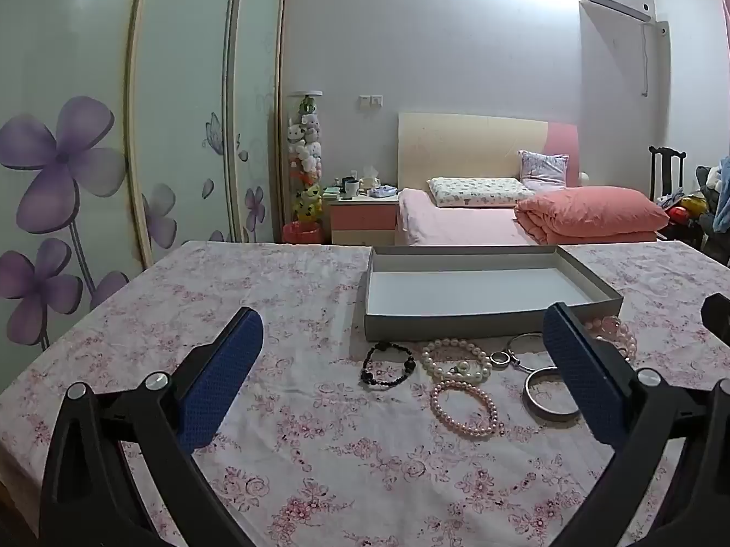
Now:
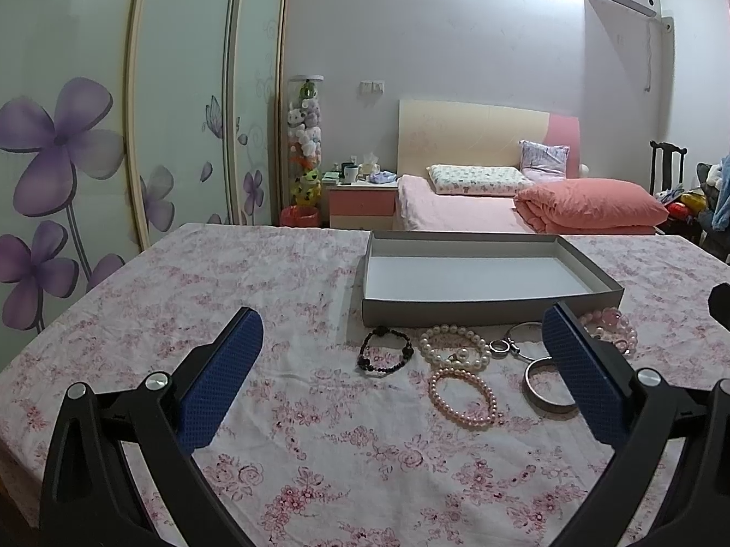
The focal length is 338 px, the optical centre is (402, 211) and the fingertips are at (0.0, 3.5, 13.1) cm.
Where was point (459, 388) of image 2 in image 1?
[461, 400]
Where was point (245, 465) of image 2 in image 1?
[251, 477]
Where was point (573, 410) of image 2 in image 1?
[574, 418]
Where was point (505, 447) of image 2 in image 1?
[506, 456]
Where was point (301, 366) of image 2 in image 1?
[305, 380]
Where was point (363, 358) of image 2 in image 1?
[366, 372]
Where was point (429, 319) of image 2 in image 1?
[431, 332]
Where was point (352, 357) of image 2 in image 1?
[355, 371]
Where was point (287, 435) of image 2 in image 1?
[292, 448]
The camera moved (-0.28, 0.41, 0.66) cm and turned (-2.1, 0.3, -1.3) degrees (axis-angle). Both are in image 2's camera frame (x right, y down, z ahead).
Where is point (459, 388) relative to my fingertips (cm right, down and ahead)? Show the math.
Same point in image 1: (461, 400)
Lens distortion: too large to triangulate
Estimated depth ≈ 26.4 cm
Right of the camera ≈ 5.0 cm
Down from the camera ≈ 15.5 cm
Offset = (right, down, depth) − fingertips = (5.0, 15.5, 26.4) − (0.0, 3.5, 13.1) = (5.0, 12.0, 13.3) cm
Between the fingers? no
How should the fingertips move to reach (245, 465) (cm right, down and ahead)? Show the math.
Same point in image 1: (251, 477)
Lens distortion: too large to triangulate
Estimated depth ≈ 16.6 cm
Right of the camera ≈ -11.0 cm
Down from the camera ≈ 17.8 cm
Offset = (right, down, depth) − fingertips = (-11.0, 17.8, 16.6) − (0.0, 3.5, 13.1) = (-11.0, 14.3, 3.5) cm
Between the fingers? no
